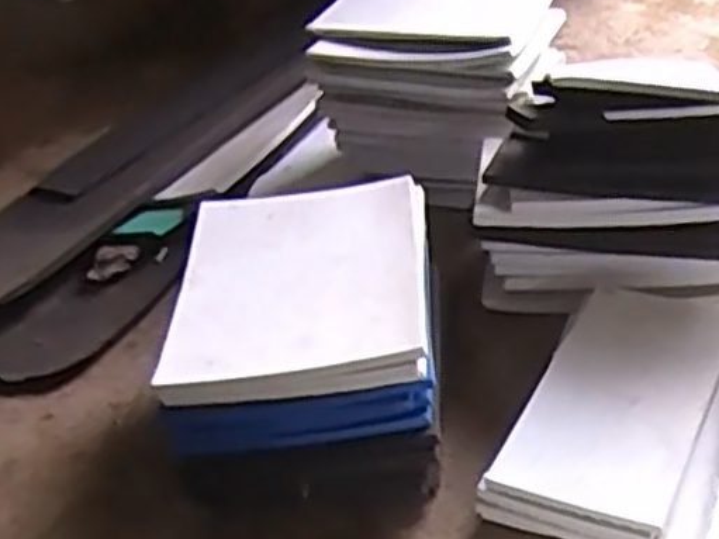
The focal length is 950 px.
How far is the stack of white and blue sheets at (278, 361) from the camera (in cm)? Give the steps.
Endpoints: (290, 194), (290, 501)
Actual size ≈ 30.3 cm
Size in pixels = 501 - 194 = 307 px
Depth = focal length × actual size / size in pixels = 950 × 30.3 / 307 = 93.8 cm
